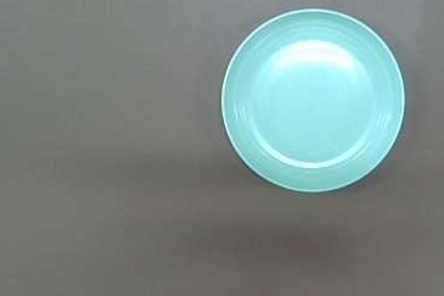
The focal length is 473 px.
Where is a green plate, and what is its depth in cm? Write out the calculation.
Location: (313, 101)
Edge pixels: (222, 100), (405, 100)
Size in pixels = 405 − 222 = 183 px
Real size ≈ 19.9 cm
Depth = focal length × real size ÷ size in pixels = 473 × 19.9 ÷ 183 = 51.4 cm
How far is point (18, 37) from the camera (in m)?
0.523
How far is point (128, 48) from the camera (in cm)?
52.5
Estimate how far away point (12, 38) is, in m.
0.523
